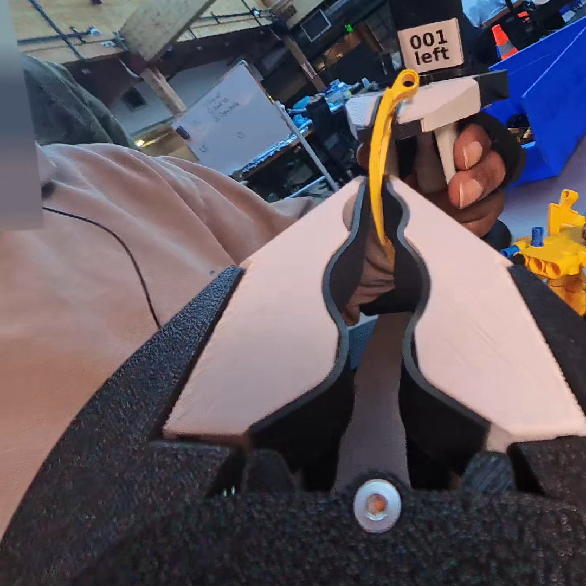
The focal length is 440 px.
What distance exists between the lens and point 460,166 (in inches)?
7.49

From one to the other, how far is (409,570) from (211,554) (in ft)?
0.070

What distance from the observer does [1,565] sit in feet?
0.211

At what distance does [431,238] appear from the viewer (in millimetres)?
99

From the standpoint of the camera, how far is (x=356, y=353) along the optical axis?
45.6cm

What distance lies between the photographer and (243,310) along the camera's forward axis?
89 mm

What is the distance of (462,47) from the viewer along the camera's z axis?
0.244m

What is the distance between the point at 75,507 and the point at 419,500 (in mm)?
43

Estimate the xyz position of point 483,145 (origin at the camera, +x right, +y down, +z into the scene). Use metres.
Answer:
(0.097, -0.075, 0.197)

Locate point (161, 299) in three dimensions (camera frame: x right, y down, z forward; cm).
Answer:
(-8.6, -0.1, 34.0)

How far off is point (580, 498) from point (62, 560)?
0.062 m

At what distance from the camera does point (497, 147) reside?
20.3 centimetres

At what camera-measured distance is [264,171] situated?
3943 millimetres

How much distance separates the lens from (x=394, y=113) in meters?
0.148

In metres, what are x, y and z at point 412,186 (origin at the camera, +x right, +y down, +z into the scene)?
(0.071, -0.064, 0.239)
